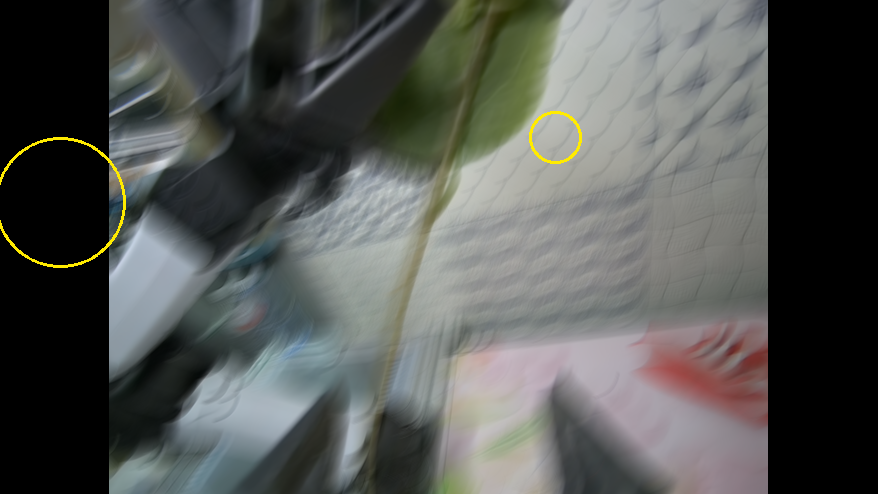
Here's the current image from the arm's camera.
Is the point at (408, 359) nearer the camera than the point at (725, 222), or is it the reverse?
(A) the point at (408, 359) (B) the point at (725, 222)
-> (B) the point at (725, 222)
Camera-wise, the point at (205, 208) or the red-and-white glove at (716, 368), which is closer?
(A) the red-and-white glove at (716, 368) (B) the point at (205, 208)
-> (B) the point at (205, 208)
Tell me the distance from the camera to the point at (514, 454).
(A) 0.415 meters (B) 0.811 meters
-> (A) 0.415 meters
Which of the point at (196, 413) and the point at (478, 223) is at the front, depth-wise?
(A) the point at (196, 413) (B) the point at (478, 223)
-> (A) the point at (196, 413)
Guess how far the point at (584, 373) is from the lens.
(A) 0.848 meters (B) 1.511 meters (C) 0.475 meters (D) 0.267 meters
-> (C) 0.475 meters
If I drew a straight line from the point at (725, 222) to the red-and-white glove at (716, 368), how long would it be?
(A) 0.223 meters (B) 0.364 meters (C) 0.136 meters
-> (A) 0.223 meters
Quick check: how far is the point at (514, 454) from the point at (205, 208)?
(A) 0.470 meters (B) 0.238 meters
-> (A) 0.470 meters
